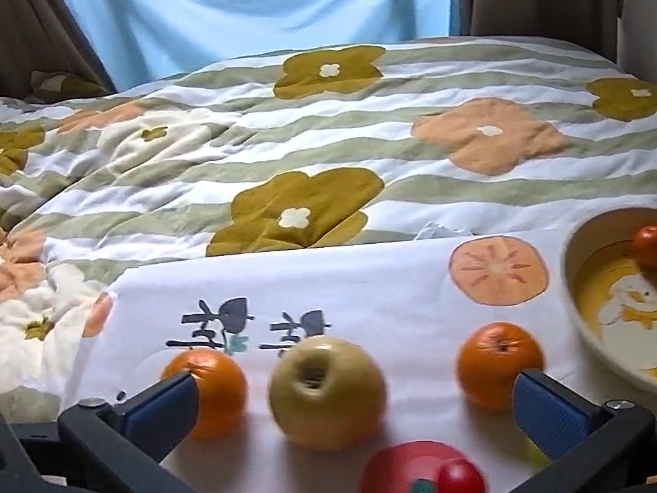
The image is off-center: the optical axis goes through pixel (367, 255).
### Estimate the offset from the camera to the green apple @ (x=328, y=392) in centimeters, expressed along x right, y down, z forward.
(-1.5, 7.3, 27.8)

